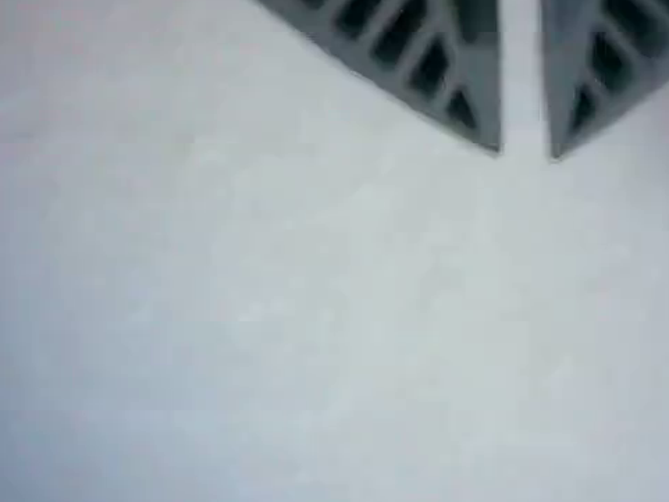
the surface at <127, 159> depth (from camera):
0.193 metres
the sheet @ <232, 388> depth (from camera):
0.168 metres
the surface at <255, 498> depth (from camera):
0.158 metres
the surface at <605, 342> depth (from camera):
0.197 metres
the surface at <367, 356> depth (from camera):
0.180 metres
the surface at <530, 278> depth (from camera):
0.202 metres
